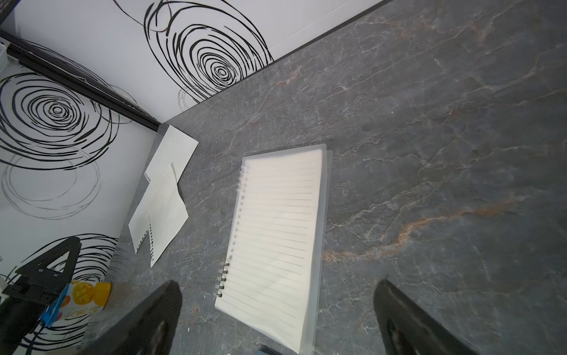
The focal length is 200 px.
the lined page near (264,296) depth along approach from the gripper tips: 9.6 centimeters.
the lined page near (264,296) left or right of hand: Left.
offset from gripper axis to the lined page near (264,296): Left: 1.7 centimeters, down: 14.6 centimeters.
